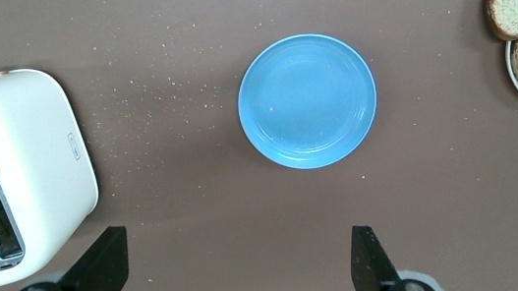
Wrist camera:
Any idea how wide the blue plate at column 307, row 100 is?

Looks like 198 mm.

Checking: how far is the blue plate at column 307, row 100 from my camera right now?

About 561 mm from the camera.

